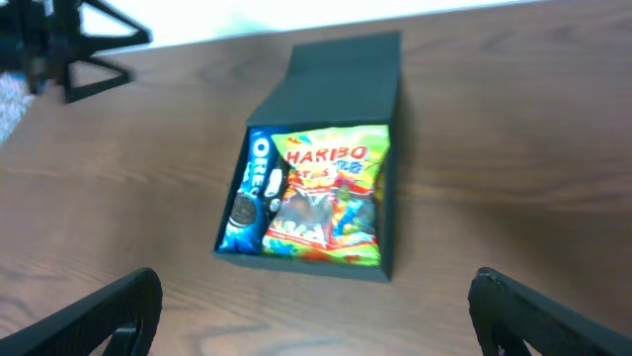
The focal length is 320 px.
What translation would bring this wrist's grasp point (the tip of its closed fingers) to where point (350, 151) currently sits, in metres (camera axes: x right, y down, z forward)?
(0.042, -0.063, 0.272)

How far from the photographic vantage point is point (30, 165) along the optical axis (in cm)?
69.1

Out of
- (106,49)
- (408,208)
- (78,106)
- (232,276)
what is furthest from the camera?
(78,106)

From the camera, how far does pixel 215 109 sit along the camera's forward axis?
593mm

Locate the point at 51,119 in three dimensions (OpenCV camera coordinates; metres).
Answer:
(-0.618, -0.136, 0.750)

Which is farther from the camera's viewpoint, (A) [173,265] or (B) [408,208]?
(A) [173,265]

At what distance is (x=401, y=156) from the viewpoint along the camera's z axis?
439 mm

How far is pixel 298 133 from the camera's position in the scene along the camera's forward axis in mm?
391

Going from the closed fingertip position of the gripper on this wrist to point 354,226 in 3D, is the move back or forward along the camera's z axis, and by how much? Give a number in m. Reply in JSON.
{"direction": "forward", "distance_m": 0.243}

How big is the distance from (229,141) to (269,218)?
216 millimetres

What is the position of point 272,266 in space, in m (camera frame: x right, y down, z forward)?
(-0.050, 0.109, 0.390)

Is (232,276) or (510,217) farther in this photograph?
(232,276)

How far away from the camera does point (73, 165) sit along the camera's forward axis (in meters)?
0.65

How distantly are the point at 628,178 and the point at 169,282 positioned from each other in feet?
1.91

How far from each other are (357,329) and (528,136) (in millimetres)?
315

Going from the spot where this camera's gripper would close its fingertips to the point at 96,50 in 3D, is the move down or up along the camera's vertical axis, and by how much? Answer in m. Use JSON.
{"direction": "up", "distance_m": 0.142}

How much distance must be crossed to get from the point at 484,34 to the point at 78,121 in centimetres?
82.6

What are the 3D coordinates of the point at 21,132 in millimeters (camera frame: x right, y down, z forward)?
(-704, -107, 766)

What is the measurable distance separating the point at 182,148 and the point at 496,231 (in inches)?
19.83

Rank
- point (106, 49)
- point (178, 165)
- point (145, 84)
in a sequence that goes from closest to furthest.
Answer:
point (106, 49) < point (178, 165) < point (145, 84)

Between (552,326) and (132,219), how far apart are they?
0.59 m

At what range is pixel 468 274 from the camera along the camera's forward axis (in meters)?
0.35

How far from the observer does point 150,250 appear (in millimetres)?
495

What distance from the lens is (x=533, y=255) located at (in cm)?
34.1

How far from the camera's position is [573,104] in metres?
0.40

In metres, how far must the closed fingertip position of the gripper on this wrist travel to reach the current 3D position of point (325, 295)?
0.31
